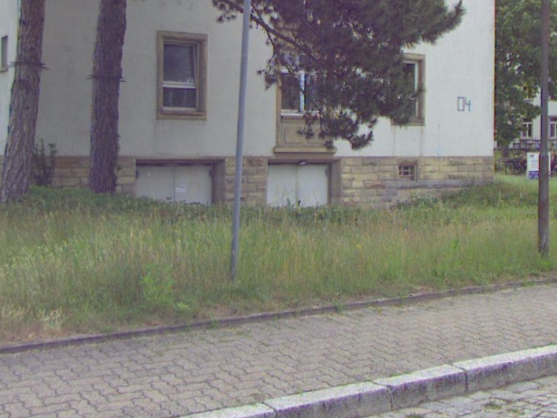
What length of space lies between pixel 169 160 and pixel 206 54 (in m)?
2.95

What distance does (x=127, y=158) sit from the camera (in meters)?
19.9

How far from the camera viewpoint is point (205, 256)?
695cm

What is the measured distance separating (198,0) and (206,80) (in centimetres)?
209

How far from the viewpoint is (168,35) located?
20.6 m

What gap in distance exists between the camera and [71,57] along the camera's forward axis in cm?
1880

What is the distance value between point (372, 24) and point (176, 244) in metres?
8.04

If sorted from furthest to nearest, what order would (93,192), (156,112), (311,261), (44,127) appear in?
1. (156,112)
2. (44,127)
3. (93,192)
4. (311,261)

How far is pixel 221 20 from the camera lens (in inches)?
836

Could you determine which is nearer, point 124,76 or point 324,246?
point 324,246

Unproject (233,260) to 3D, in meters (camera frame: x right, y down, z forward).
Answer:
(-0.42, 0.45, 7.16)

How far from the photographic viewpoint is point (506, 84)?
45276 millimetres

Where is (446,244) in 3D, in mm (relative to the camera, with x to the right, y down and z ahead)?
(1645, 329, 7917)

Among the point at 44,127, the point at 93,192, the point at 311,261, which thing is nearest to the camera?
the point at 311,261

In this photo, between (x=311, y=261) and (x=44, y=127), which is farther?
(x=44, y=127)

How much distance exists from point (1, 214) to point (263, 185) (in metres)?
13.1

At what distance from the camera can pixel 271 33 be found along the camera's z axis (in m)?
18.0

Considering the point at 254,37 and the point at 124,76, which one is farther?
the point at 254,37

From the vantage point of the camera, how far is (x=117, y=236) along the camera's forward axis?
7133mm

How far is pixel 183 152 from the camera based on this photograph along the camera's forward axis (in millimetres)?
20966

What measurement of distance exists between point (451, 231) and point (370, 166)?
616 inches

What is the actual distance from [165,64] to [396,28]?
13742 mm

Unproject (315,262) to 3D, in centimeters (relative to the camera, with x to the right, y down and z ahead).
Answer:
(36, 51, 803)
